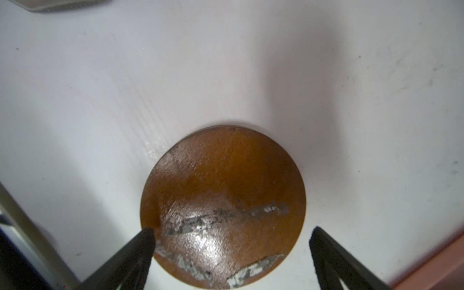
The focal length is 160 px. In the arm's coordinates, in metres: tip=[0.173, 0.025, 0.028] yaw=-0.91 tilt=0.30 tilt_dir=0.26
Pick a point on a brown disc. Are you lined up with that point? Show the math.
Brown disc: at (223, 206)
Going straight down, the gripper lands at: (226, 216)
Offset right in the image ≈ -0.002 m
Offset up in the image ≈ 0.007 m
Image right, in the arm's axes = (cos(yaw), sin(yaw)) = (cos(-0.91), sin(-0.91)) = (0.614, -0.790)
Image up, in the arm's axes = (-sin(yaw), cos(yaw)) = (0.790, 0.614)
Move = offset right · image right + offset up · image up = -0.002 · (0.614, -0.790) + 0.007 · (0.790, 0.614) = (0.004, 0.006) m
Goal = tip + move = (0.173, 0.025) + (0.004, 0.006) = (0.177, 0.031) m
Length of the move = √(0.004² + 0.006²) = 0.007 m
Lined up (within 0.02 m)? 0.007 < 0.02, so yes
